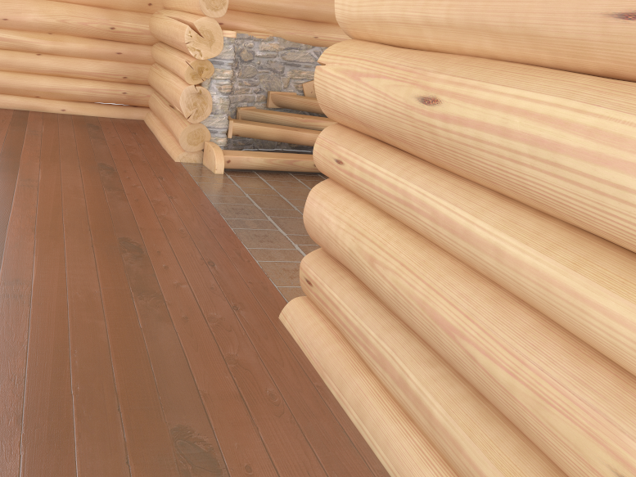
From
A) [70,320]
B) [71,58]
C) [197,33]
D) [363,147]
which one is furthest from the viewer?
[71,58]

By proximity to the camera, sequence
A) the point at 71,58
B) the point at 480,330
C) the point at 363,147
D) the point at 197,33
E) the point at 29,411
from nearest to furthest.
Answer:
1. the point at 480,330
2. the point at 29,411
3. the point at 363,147
4. the point at 197,33
5. the point at 71,58

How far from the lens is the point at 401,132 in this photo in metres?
3.11

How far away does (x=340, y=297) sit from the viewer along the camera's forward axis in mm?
3689

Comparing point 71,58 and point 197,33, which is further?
point 71,58

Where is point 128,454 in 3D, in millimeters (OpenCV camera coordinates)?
(-740, 846, 2784)

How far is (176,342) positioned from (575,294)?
2.31 metres

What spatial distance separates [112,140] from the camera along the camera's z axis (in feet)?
30.0

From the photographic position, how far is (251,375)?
11.7 feet

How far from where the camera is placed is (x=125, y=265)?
15.8ft

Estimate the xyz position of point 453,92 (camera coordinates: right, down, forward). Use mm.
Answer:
(495, -537, 2713)

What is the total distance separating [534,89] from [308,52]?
25.7 ft

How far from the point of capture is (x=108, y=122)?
10449mm

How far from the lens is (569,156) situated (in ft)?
6.78

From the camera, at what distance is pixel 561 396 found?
2.08m

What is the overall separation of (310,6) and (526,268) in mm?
7891

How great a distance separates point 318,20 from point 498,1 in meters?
7.36

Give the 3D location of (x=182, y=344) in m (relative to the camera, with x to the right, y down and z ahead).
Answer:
(-0.71, 0.56, 3.80)

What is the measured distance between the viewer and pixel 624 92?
2.03 m

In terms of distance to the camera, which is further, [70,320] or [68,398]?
[70,320]

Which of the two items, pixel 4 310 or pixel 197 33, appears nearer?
pixel 4 310

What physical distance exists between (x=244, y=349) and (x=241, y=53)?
5.97 meters

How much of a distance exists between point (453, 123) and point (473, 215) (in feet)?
1.12
